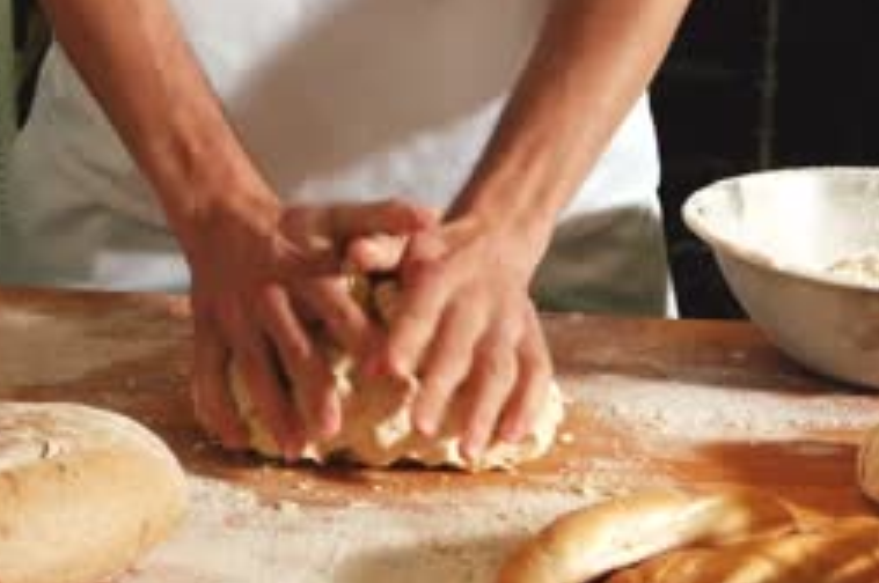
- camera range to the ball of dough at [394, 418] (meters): 1.75
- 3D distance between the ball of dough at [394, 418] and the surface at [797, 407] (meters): 0.29
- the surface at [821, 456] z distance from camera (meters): 1.80
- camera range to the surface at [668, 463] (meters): 1.79
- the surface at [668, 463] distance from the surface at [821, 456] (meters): 0.10
